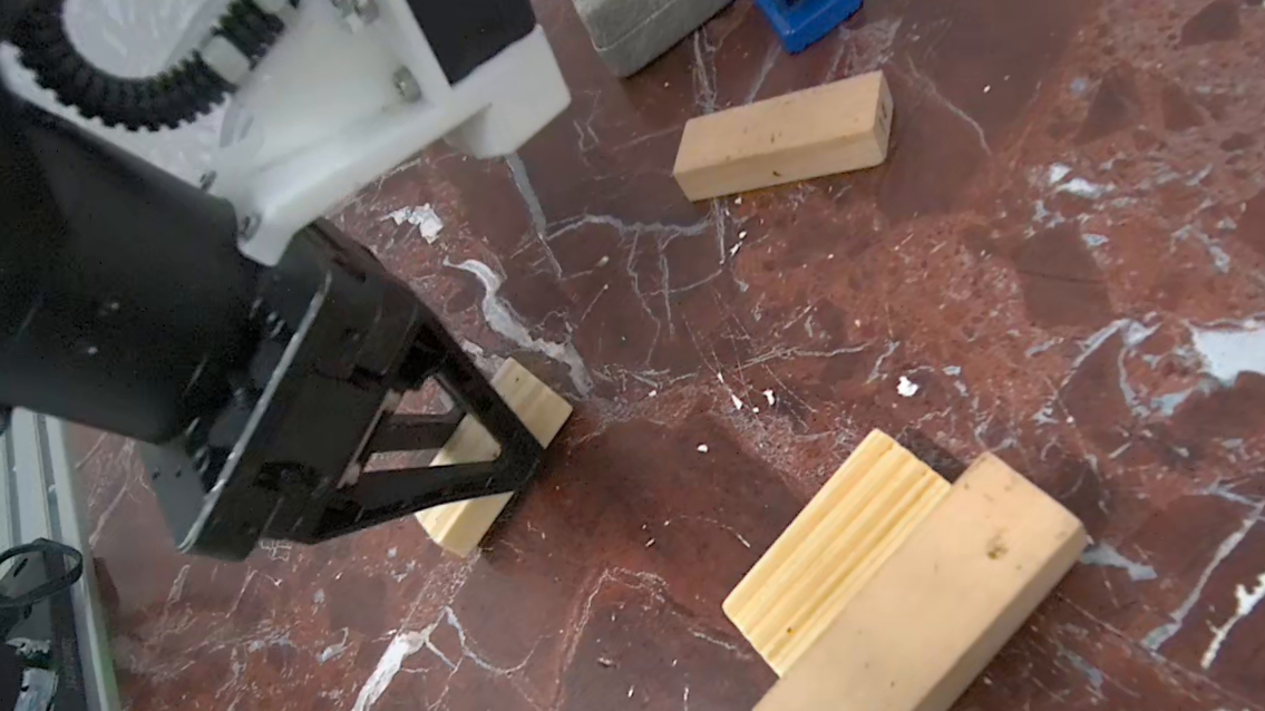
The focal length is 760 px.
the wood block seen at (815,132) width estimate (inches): 1
